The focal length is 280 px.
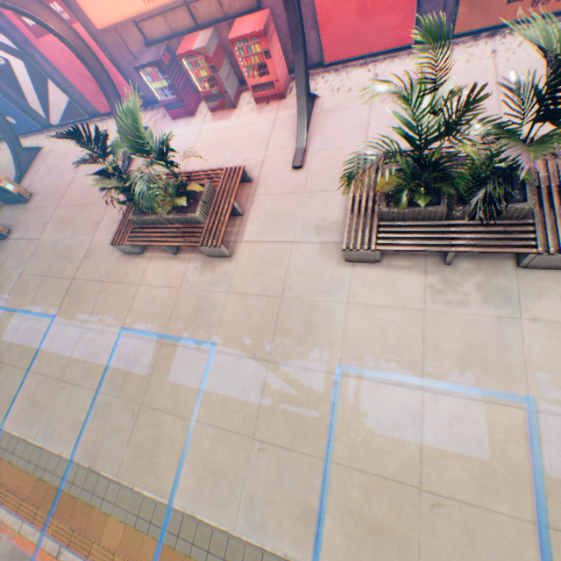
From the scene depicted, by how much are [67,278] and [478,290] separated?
1178 cm

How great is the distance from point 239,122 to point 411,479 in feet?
35.5

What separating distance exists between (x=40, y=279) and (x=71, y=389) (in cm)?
480

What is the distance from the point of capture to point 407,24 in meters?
7.71

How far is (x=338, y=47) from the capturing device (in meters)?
8.54

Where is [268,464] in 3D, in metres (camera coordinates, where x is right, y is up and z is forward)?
(-0.23, -3.49, 5.34)

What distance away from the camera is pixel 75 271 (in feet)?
31.2

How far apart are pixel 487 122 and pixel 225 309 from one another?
6.01 metres

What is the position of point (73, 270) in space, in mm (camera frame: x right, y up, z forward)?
(-7079, 344, 9578)

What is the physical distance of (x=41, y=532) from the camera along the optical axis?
6.30 meters

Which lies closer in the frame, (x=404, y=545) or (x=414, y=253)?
(x=404, y=545)

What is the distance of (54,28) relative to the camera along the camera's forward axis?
325 inches

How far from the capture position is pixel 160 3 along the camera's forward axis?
8273 millimetres

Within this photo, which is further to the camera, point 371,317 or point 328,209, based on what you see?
point 328,209

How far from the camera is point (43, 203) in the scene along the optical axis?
12039 mm

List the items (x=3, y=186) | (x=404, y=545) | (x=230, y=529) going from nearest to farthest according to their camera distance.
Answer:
1. (x=404, y=545)
2. (x=230, y=529)
3. (x=3, y=186)

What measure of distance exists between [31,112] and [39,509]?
55.2ft

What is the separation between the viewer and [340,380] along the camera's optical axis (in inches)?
216

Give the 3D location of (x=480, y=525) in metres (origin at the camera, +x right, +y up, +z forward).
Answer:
(2.94, -3.60, 4.12)

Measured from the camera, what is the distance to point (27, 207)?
12.4 m

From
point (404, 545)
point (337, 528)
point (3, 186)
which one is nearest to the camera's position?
point (404, 545)

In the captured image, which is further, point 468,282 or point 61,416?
point 61,416

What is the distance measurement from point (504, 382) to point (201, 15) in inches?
482
